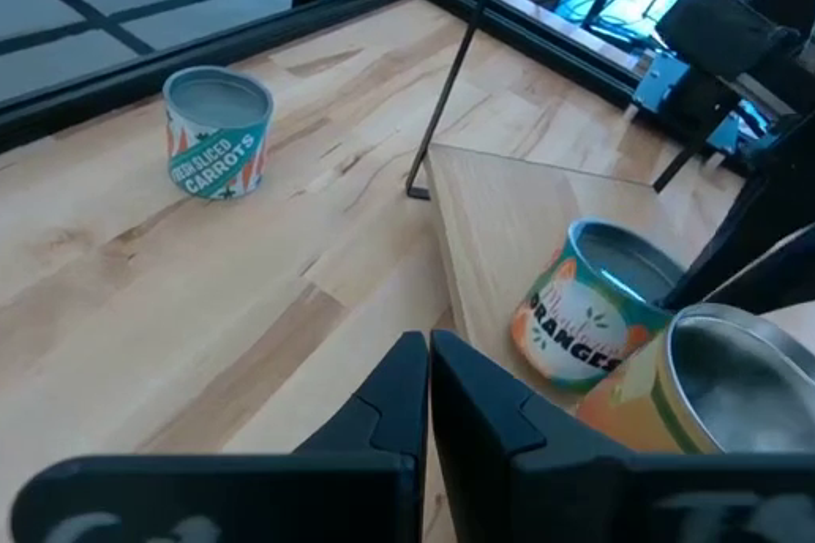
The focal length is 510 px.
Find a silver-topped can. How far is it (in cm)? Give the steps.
Location: (218, 101)
Opposite edges: (217, 67), (217, 198)
Size in the image = 198 − 67 = 131 px
True size ≈ 8.4 cm
Depth = focal length × true size ÷ size in the image = 510 × 8.4 ÷ 131 = 32.7 cm
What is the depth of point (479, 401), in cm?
7.2
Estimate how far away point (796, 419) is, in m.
0.162
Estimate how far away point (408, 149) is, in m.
0.431
